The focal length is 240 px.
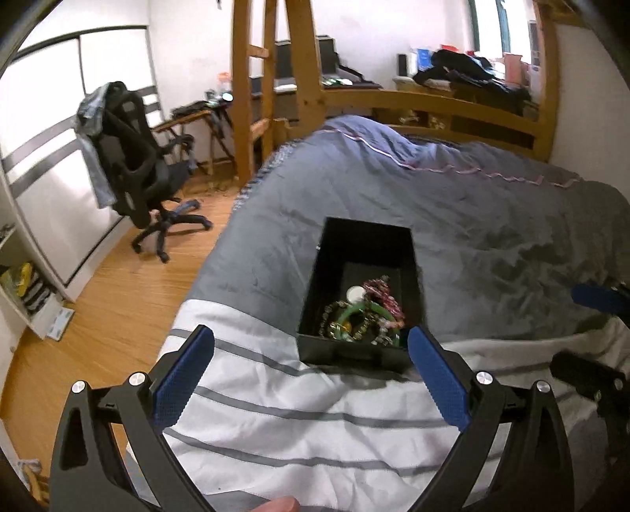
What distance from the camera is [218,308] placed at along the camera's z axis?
0.861ft

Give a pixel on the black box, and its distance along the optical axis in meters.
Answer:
(364, 252), 0.370 meters

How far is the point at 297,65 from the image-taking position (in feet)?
2.34

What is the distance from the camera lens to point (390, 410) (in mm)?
203

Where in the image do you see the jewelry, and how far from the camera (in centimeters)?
(364, 313), 28.2 centimeters

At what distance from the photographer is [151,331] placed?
3.254 ft

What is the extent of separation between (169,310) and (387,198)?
1151 millimetres

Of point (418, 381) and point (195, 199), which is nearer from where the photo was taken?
point (418, 381)

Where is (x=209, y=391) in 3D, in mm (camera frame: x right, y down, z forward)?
(-100, 125, 196)

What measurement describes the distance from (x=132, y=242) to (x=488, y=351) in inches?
78.20

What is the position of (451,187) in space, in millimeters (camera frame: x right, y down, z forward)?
(335, -179, 500)

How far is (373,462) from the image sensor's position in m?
0.16

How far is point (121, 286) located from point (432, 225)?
175.5 cm

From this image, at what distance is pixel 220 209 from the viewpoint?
5.715 feet

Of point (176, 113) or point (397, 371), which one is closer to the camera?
point (397, 371)

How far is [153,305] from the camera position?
1.12m

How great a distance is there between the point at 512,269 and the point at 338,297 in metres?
0.30

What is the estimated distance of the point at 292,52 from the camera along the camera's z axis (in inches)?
26.66

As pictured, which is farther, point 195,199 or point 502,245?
point 195,199
